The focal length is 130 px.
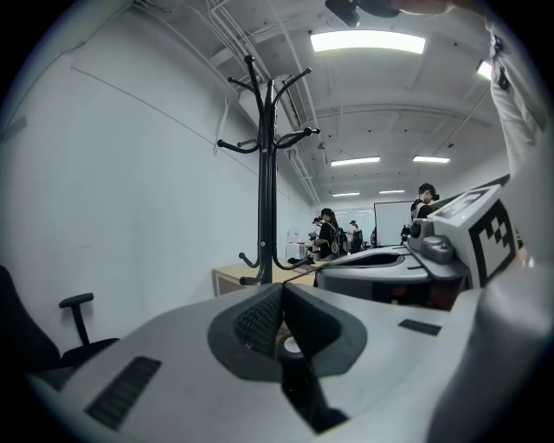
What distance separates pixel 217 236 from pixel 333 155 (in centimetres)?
428.0

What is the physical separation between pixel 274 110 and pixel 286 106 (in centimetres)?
176.2

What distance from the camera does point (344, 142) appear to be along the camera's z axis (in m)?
3.260

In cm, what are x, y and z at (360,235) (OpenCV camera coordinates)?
(198.7, 39.0, 290.9)

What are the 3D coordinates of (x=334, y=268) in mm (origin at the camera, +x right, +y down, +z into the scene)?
(56, 49, 122)

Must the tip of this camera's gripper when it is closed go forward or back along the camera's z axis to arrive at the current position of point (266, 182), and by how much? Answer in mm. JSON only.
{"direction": "forward", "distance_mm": 208}

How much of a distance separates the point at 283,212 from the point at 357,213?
11.487 feet

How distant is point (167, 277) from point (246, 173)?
1655 mm

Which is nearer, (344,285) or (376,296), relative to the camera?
(376,296)

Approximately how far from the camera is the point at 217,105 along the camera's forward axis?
4.179 feet

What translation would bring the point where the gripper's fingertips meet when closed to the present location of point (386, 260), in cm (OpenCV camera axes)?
(10.9, -0.9, 0.7)

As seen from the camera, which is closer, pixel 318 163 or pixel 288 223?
pixel 288 223

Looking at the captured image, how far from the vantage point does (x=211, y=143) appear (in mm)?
1273

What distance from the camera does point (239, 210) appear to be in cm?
172.9

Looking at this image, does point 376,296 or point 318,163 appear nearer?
point 376,296

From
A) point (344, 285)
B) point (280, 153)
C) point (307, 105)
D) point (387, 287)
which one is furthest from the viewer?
point (280, 153)

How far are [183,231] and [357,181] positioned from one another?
19.696 ft

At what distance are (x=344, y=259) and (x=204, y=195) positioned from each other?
1398 millimetres

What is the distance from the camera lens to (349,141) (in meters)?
3.189

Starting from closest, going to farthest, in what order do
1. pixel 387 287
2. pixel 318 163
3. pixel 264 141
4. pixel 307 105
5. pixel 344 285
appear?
pixel 387 287 < pixel 344 285 < pixel 264 141 < pixel 307 105 < pixel 318 163

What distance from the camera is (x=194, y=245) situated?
3.557 ft

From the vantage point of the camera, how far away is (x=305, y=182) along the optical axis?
3970 mm

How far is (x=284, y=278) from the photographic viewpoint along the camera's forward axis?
3.350 feet

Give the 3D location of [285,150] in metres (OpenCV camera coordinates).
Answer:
(0.117, -1.455, 2.528)

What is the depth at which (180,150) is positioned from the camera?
94.2 cm

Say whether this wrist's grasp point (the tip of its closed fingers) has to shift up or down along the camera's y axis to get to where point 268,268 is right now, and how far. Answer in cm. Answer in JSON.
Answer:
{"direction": "down", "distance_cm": 6.7}

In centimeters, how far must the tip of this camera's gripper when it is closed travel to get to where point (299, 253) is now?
335.4
